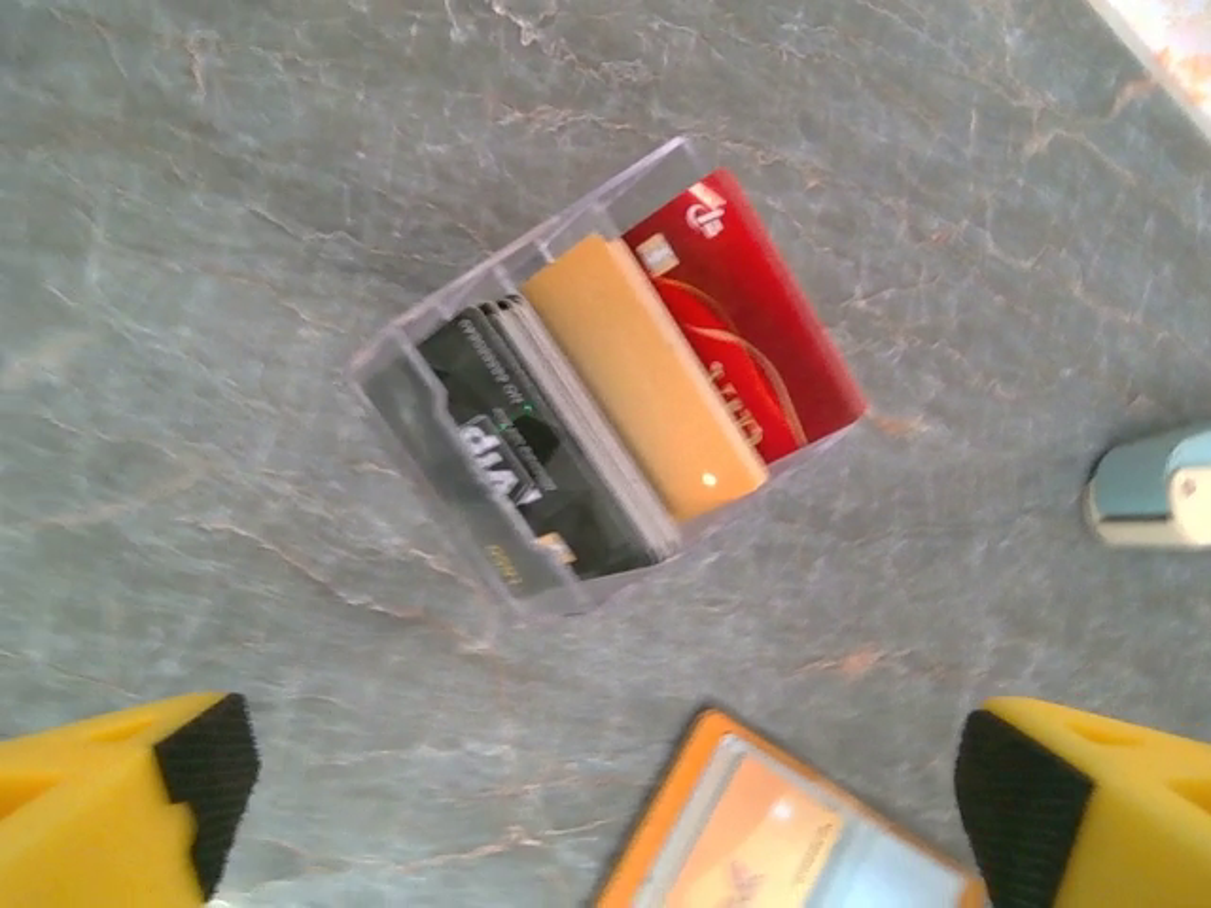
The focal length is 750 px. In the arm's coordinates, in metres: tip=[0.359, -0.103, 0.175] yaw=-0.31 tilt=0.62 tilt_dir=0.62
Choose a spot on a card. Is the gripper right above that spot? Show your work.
Card: at (716, 269)
Where the gripper would land: (417, 581)
Offset right in the picture ≈ 0.079 m
Offset up in the picture ≈ 0.095 m
Picture right, in the arm's axes = (cos(yaw), sin(yaw)) = (cos(-0.31), sin(-0.31)) = (0.952, -0.305)
Picture up, in the arm's axes = (-sin(yaw), cos(yaw)) = (0.305, 0.952)
Move = offset right × picture right + offset up × picture up = 0.079 × (0.952, -0.305) + 0.095 × (0.305, 0.952) = (0.104, 0.066) m
Goal = tip + move = (0.359, -0.103) + (0.104, 0.066) = (0.463, -0.037) m
Distance to move = √(0.104² + 0.066²) = 0.123 m
Lined up (within 0.02 m)? 0.123 ≥ 0.02, so no
